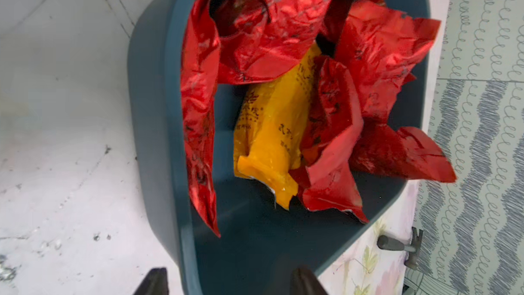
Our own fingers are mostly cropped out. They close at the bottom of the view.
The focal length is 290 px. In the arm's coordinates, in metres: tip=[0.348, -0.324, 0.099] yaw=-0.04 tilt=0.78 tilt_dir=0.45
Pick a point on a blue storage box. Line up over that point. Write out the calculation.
Blue storage box: at (236, 269)
Spot straight below the gripper: (198, 259)
Error right in the image ≈ 0.047 m
Error up in the image ≈ -0.038 m
Image right, in the arm's axes = (cos(yaw), sin(yaw)) = (cos(-0.04), sin(-0.04)) = (0.999, -0.040)
Image up, in the arm's axes = (-sin(yaw), cos(yaw)) = (0.040, 0.999)
Move = error right × image right + error up × image up = 0.047 × (0.999, -0.040) + (-0.038) × (0.040, 0.999) = (0.045, -0.040) m
Target = tip + move = (0.348, -0.324) + (0.045, -0.040) = (0.393, -0.364) m
Length of the move = √(0.045² + (-0.040)²) = 0.060 m
Lined up to begin with (within 0.02 m)? 0.060 ≥ 0.02, so no
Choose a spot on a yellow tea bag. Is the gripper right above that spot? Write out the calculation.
Yellow tea bag: at (270, 125)
Spot straight below the gripper: (198, 259)
Error right in the image ≈ 0.074 m
Error up in the image ≈ 0.037 m
Image right, in the arm's axes = (cos(yaw), sin(yaw)) = (cos(-0.04), sin(-0.04)) = (0.999, -0.040)
Image up, in the arm's axes = (-sin(yaw), cos(yaw)) = (0.040, 0.999)
Move = error right × image right + error up × image up = 0.074 × (0.999, -0.040) + 0.037 × (0.040, 0.999) = (0.075, 0.034) m
Target = tip + move = (0.348, -0.324) + (0.075, 0.034) = (0.423, -0.290) m
Length of the move = √(0.075² + 0.034²) = 0.082 m
Lined up (within 0.02 m)? 0.082 ≥ 0.02, so no
